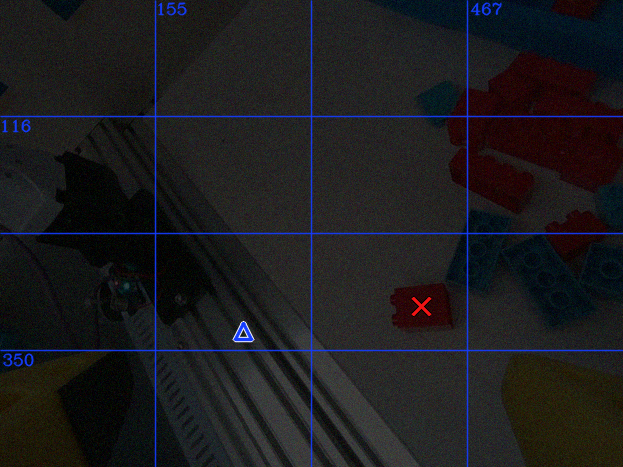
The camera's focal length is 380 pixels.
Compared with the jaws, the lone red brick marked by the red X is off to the right.
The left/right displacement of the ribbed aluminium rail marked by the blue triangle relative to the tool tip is 71 millimetres left.
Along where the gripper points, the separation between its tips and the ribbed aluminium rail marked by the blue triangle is 235 millimetres.
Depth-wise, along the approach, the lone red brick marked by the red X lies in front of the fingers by 167 millimetres.
